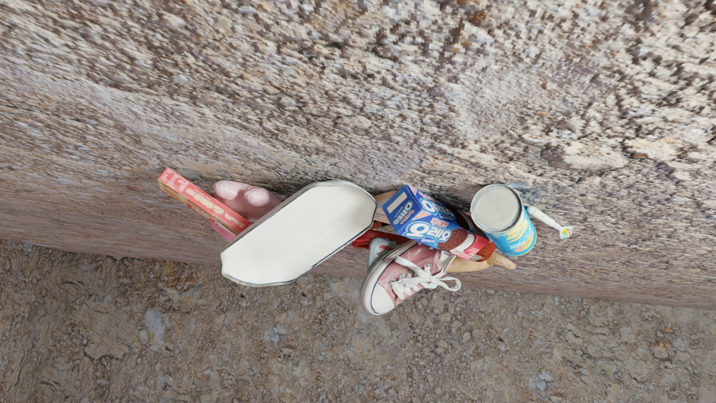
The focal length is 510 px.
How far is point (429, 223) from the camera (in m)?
0.78
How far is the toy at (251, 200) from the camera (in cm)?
83.2
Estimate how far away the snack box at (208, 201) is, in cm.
81.9
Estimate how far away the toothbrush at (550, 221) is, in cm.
86.5
